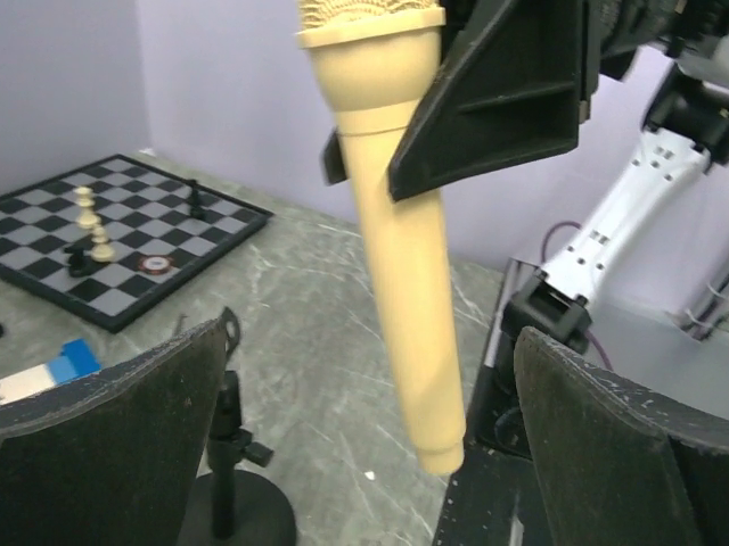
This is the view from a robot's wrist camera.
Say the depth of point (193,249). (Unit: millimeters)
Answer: 677
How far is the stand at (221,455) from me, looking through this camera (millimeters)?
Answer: 309
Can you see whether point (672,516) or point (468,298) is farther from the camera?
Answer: point (468,298)
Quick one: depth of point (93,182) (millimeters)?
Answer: 776
